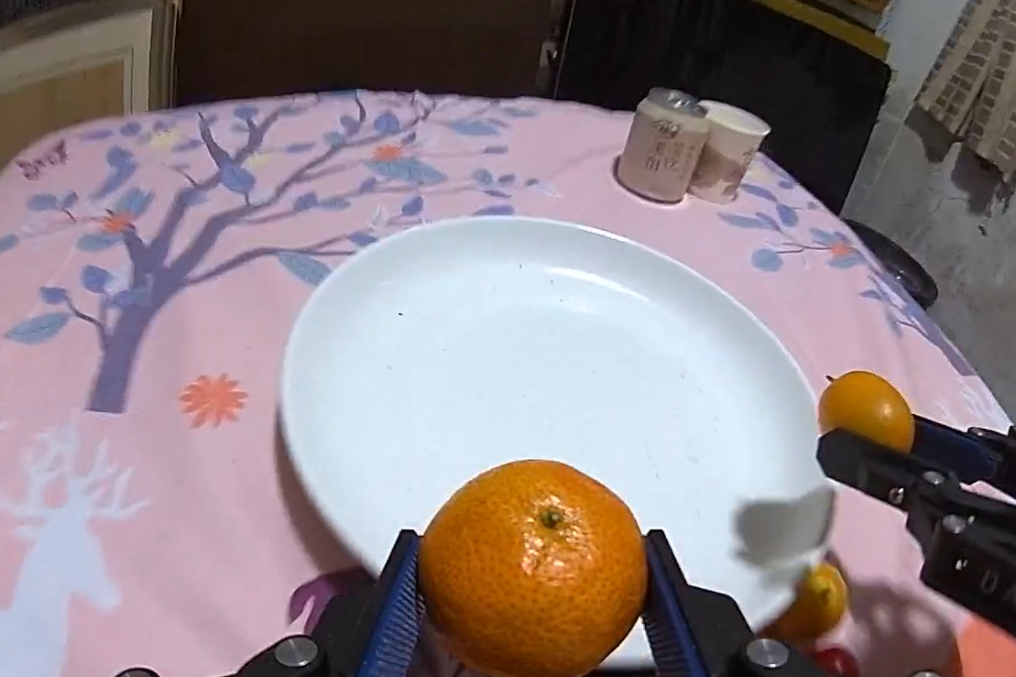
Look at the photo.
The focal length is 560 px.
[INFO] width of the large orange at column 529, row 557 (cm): 4.4
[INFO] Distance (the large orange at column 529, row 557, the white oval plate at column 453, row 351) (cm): 19.5
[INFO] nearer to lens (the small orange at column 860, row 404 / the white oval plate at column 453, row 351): small orange
